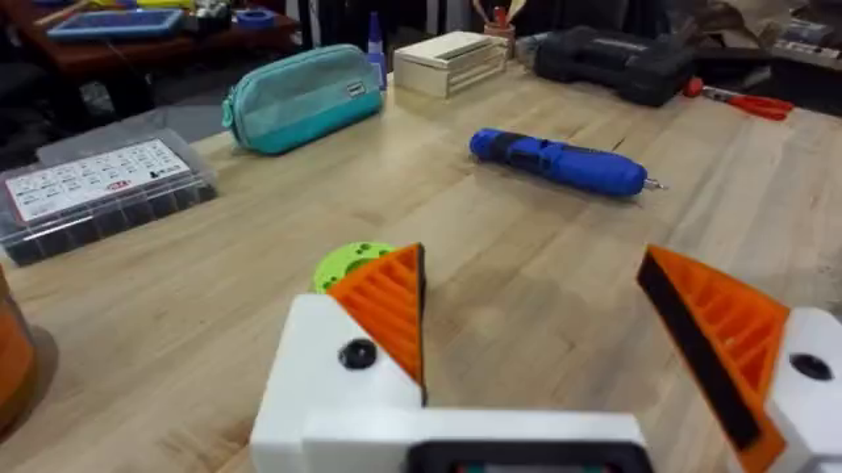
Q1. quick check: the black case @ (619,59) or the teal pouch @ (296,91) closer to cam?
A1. the teal pouch

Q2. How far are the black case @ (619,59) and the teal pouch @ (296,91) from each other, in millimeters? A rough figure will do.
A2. 518 millimeters

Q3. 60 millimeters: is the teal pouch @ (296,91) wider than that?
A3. yes

